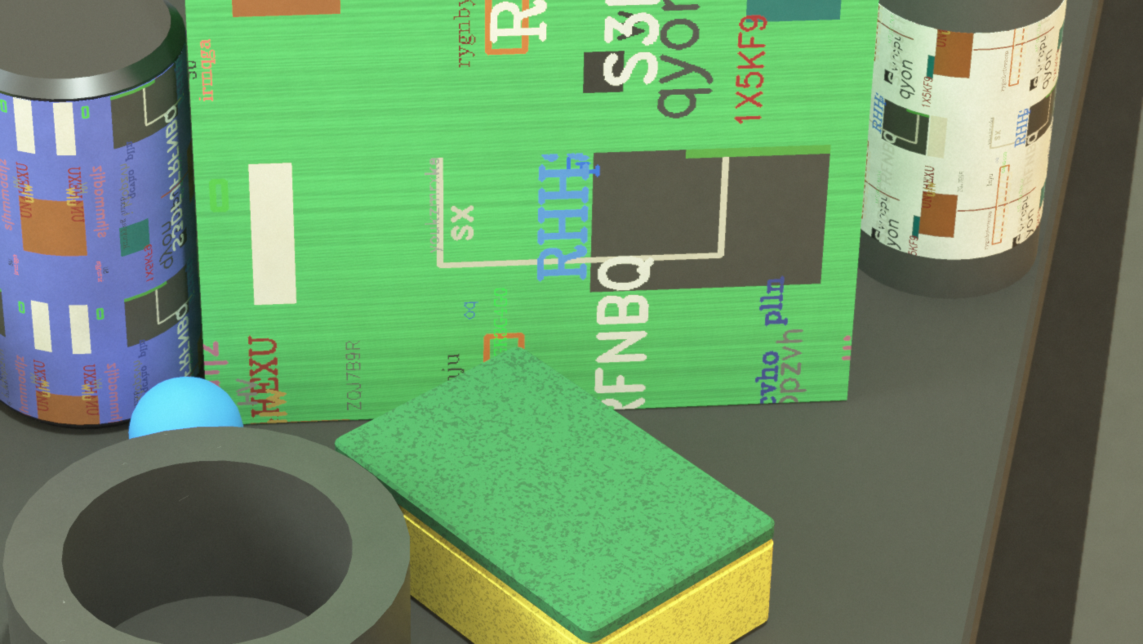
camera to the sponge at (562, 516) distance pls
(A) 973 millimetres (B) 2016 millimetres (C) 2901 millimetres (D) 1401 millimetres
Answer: A
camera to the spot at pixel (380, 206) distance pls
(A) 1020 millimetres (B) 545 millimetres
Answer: A
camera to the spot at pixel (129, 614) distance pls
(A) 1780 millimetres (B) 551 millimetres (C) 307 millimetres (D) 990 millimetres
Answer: D
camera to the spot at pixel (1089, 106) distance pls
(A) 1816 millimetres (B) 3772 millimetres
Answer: A
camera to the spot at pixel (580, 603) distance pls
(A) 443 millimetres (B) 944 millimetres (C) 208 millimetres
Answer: B
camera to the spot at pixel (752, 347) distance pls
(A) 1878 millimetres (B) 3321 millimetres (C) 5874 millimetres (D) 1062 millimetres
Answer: D
